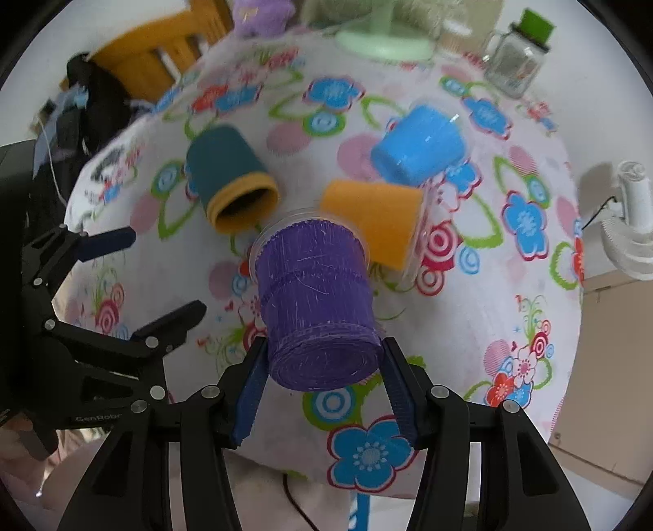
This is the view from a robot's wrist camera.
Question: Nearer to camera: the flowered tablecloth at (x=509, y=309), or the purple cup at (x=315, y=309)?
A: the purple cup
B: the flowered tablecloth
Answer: A

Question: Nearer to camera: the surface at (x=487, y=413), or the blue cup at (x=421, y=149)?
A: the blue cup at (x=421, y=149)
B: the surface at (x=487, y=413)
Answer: B

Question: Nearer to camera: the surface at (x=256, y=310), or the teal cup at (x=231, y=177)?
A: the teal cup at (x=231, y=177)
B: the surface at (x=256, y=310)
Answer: A

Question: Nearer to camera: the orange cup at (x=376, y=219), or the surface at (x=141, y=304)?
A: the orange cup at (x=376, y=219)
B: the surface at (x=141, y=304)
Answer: A

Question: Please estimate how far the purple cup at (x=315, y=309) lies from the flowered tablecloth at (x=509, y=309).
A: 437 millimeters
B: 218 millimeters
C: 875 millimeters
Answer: B

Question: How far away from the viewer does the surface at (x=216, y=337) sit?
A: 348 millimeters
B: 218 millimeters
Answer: B

